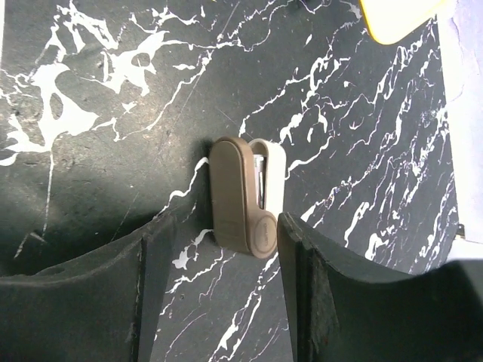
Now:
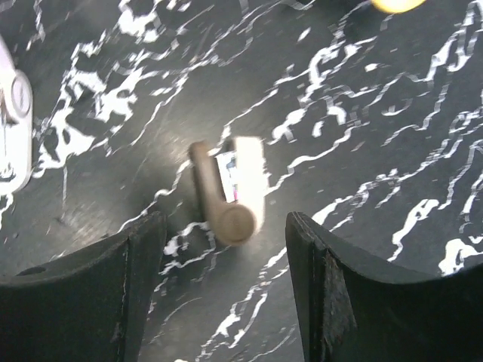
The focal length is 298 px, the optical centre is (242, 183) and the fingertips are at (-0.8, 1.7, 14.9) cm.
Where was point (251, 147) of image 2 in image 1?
[278, 152]
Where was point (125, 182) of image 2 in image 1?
[135, 178]
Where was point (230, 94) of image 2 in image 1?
[249, 86]
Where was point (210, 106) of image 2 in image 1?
[231, 96]
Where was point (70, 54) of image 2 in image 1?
out of view
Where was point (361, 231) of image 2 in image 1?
[328, 230]
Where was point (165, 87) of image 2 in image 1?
[190, 63]
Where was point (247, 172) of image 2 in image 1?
[275, 176]
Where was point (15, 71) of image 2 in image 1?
out of view
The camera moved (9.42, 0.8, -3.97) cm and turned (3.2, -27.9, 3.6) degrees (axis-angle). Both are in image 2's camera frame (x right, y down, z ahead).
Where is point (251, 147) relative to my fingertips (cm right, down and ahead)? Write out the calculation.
In image 1: (278, 152)
Lens distortion: small
With the camera's turn undone = (278, 152) rotated by (-3.2, 27.9, -3.6) degrees = (446, 157)
Disparity in x = 446 - 251 = 195 px
Pixels from centre = 446 - 242 = 204 px
Depth = (focal length * move right - pixels from centre * move ahead) / disparity = (298 * 9.42 - 204 * (-3.97)) / 195 = (2807.16 - (-809.88)) / 195 = 3617.04 / 195 = 18.5 cm
Right of the camera = (x - centre x) * depth / focal length = (251 - 242) * 18.5 / 298 = 0.6 cm
Down from the camera = (y - centre y) * depth / focal length = (147 - 183) * 18.5 / 298 = -2.2 cm
From the fingertips = (right, down, depth) - fingertips = (0.6, -2.2, 18.5) - (-0.8, 1.7, 14.9) = (1.4, -3.9, 3.6) cm
Would the fingertips close on that exact spot? no
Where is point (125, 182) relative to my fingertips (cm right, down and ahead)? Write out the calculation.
In image 1: (135, 178)
Lens distortion: small
With the camera's turn undone = (135, 178) rotated by (-3.2, 27.9, -3.6) degrees = (285, 197)
Disparity in x = 285 - 125 = 160 px
Pixels from centre = 285 - 242 = 43 px
Depth = (focal length * move right - pixels from centre * move ahead) / disparity = (298 * 9.42 - 43 * (-3.97)) / 160 = (2807.16 - (-170.71)) / 160 = 2977.87 / 160 = 18.6 cm
Right of the camera = (x - centre x) * depth / focal length = (125 - 242) * 18.6 / 298 = -7.3 cm
Down from the camera = (y - centre y) * depth / focal length = (182 - 183) * 18.6 / 298 = -0.1 cm
From the fingertips = (right, down, depth) - fingertips = (-7.3, -0.1, 18.6) - (-0.8, 1.7, 14.9) = (-6.5, -1.8, 3.7) cm
Would the fingertips close on that exact spot? no
